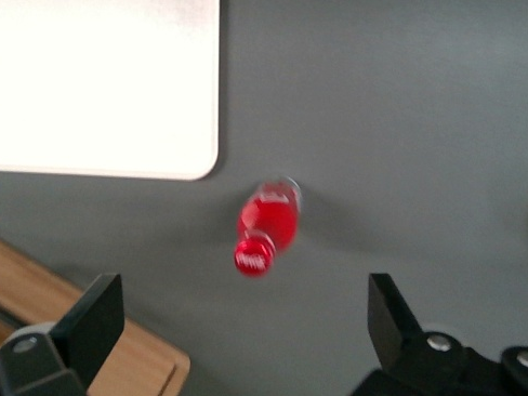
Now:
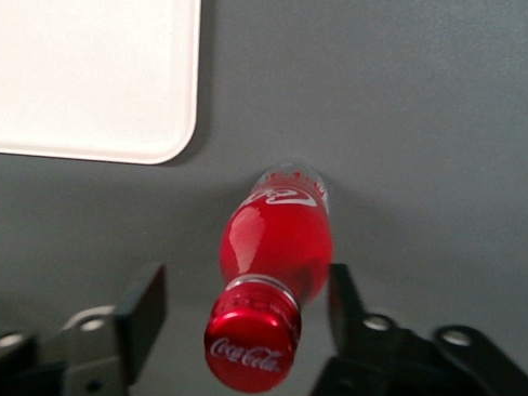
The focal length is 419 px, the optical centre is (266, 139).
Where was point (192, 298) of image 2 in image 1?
[218, 264]
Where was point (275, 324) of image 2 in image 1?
[261, 251]
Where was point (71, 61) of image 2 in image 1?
[137, 116]
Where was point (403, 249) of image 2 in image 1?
[350, 229]
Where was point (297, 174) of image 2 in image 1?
[280, 184]
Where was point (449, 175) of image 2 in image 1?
[377, 182]
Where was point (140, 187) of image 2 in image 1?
[183, 194]
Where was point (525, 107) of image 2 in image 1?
[422, 138]
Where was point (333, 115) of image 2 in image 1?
[303, 146]
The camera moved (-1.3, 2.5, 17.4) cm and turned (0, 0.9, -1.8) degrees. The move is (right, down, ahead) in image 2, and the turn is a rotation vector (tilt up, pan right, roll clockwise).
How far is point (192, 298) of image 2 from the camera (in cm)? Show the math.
Match in image 1: (218, 264)
Lens distortion: small
With the camera's turn undone = (218, 264) rotated by (0, -0.9, 1.8) degrees = (207, 263)
Shift in y = 263 − 298 = -35 px
Pixels from centre = 263 − 139 = 124 px
Depth = (focal length × move down − pixels from centre × move ahead) ÷ shift = (419 × 2.5 − 124 × 17.4) ÷ (-35) = (1047.5 − 2157.6) ÷ (-35) = -1110.1 ÷ (-35) = 31.7 cm
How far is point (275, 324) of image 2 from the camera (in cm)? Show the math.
Match in image 1: (261, 251)
Lens distortion: small
With the camera's turn undone = (261, 251) rotated by (0, -0.9, 1.8) degrees = (251, 251)
Shift in y = 251 − 324 = -73 px
Pixels from centre = 251 − 139 = 112 px
Depth = (focal length × move down − pixels from centre × move ahead) ÷ shift = (419 × 2.5 − 112 × 17.4) ÷ (-73) = (1047.5 − 1948.8) ÷ (-73) = -901.3 ÷ (-73) = 12.3 cm
